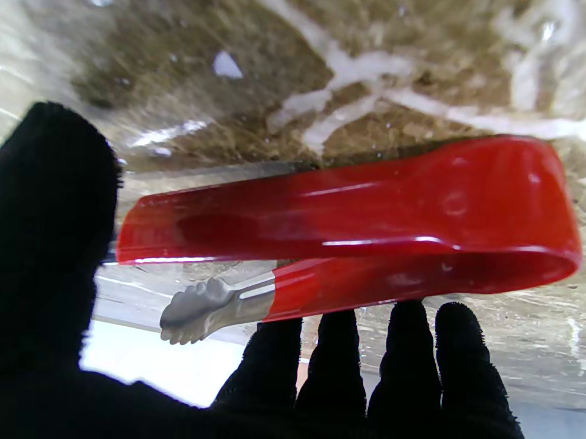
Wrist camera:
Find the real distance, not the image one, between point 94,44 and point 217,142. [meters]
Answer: 0.032 metres
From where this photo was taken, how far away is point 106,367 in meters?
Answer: 0.554 metres
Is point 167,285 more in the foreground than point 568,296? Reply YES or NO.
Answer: NO
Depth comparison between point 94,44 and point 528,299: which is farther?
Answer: point 528,299
